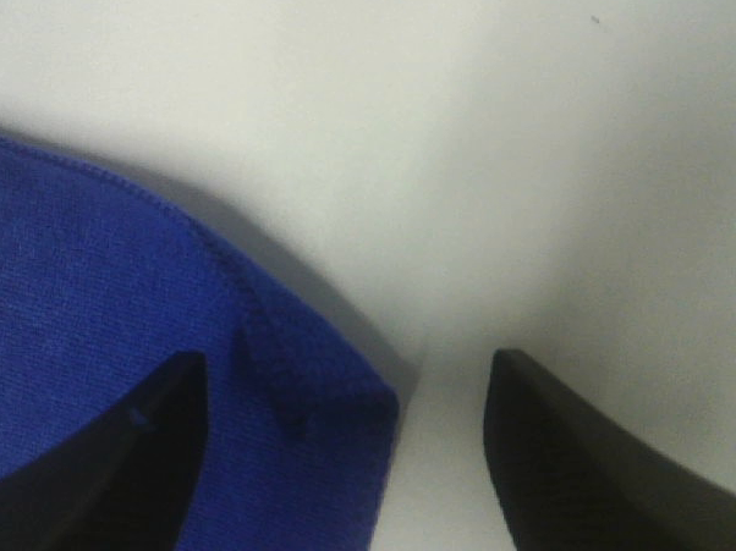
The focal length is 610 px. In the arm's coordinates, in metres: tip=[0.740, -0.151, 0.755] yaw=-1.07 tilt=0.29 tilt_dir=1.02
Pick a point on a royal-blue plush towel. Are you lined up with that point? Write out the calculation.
Royal-blue plush towel: pixel (153, 398)
Going straight down, the gripper lands at: (346, 395)
Offset right in the image: about -0.027 m
Offset up in the image: about 0.008 m
Image right, in the arm's axes = (cos(yaw), sin(yaw)) = (cos(-1.07), sin(-1.07)) = (0.480, -0.877)
Image up, in the arm's axes = (-sin(yaw), cos(yaw)) = (0.877, 0.480)
Move = offset right * image right + offset up * image up = -0.027 * (0.480, -0.877) + 0.008 * (0.877, 0.480) = (-0.006, 0.028) m
New position = tip + move = (0.740, -0.151) + (-0.006, 0.028) = (0.734, -0.123) m
Length of the move = sqrt((-0.006)^2 + 0.028^2) = 0.029 m
Lined up (within 0.02 m)? 0.029 >= 0.02, so no
